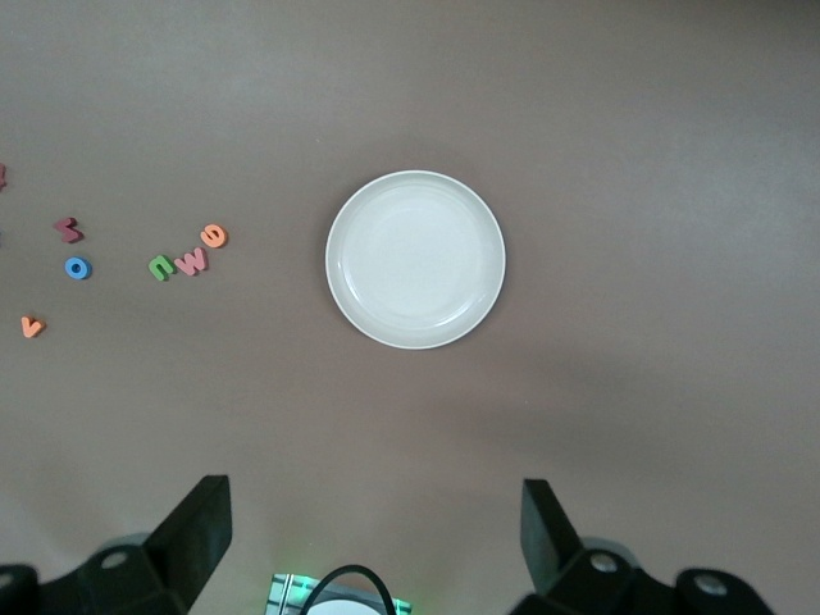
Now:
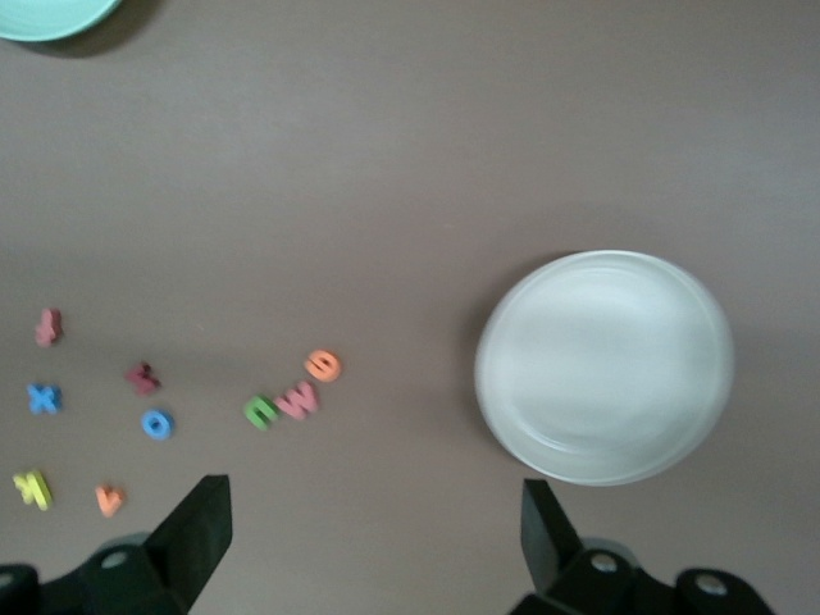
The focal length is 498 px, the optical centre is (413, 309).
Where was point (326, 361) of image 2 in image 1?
[216, 233]
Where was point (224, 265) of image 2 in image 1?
[144, 147]
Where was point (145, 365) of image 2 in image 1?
[72, 219]
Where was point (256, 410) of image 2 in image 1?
[158, 265]
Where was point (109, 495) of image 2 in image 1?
[33, 323]
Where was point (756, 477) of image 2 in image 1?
[526, 360]
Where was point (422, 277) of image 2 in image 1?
[294, 176]
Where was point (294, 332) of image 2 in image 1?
[193, 206]
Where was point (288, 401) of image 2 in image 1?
[184, 261]
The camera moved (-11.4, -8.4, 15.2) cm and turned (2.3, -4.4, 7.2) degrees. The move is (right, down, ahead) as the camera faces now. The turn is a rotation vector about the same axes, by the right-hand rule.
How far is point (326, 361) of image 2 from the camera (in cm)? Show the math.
Match in image 1: (216, 233)
Lens distortion: small
Without the rotation = (216, 233) rotated by (-2.3, 4.4, -7.2) degrees = (253, 277)
Disparity in y = 277 - 361 = -84 px
Pixels from centre = 277 - 309 = -32 px
Depth = (focal length * move down - pixels from centre * move ahead) / disparity = (498 * (-8.4) - (-32) * 15.2) / (-84) = (-4183.2 - (-486.4)) / (-84) = -3696.8 / (-84) = 44.0 cm
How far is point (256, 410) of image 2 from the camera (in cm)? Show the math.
Match in image 1: (158, 265)
Lens distortion: small
Without the rotation = (158, 265) rotated by (-2.3, 4.4, -7.2) degrees = (203, 315)
Disparity in y = 315 - 410 = -95 px
Pixels from centre = 315 - 309 = 6 px
Depth = (focal length * move down - pixels from centre * move ahead) / disparity = (498 * (-8.4) - 6 * 15.2) / (-95) = (-4183.2 - 91.2) / (-95) = -4274.4 / (-95) = 45.0 cm
